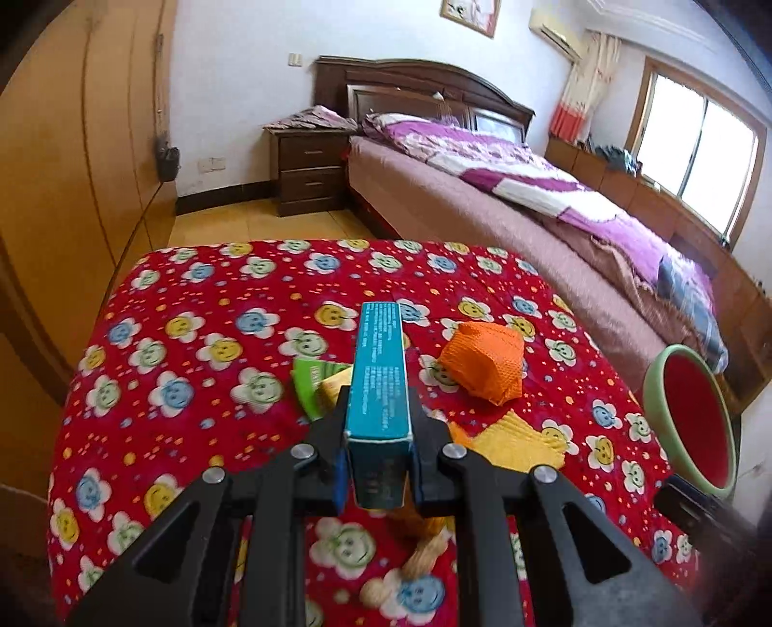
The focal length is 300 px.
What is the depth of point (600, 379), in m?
0.249
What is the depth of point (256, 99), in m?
1.281
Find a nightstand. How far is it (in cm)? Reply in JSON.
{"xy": [309, 169], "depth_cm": 146.4}
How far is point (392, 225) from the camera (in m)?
1.266
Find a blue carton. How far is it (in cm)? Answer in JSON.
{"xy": [379, 381], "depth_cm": 9.8}
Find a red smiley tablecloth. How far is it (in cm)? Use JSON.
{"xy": [193, 347], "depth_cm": 21.7}
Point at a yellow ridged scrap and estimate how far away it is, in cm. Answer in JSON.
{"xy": [516, 442], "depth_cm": 17.1}
